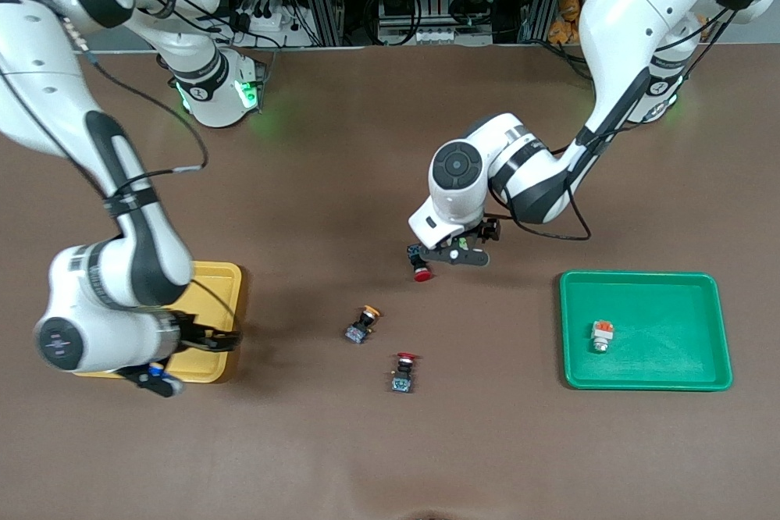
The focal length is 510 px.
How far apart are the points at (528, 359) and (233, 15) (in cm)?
204.1
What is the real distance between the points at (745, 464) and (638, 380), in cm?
24.5
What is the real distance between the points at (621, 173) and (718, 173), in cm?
23.2
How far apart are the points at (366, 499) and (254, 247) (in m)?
0.597
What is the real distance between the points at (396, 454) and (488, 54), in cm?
101.9
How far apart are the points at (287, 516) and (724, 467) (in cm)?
84.8
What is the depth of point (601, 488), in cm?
97.7
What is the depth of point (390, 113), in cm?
128.0
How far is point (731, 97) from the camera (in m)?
1.291
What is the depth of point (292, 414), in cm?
103.9
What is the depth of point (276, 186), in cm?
122.1
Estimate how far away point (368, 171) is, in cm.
123.3
